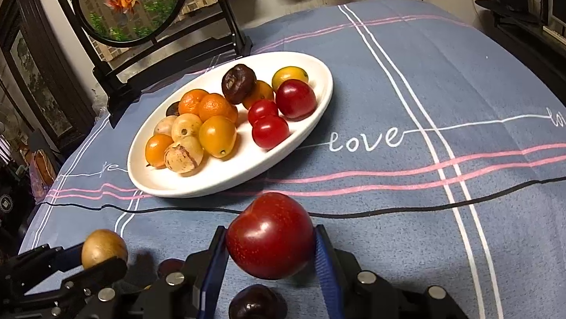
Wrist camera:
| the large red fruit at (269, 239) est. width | 4 cm |
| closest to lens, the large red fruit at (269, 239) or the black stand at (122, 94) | the large red fruit |
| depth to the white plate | 17 cm |
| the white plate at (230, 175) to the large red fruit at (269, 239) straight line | 8 cm |
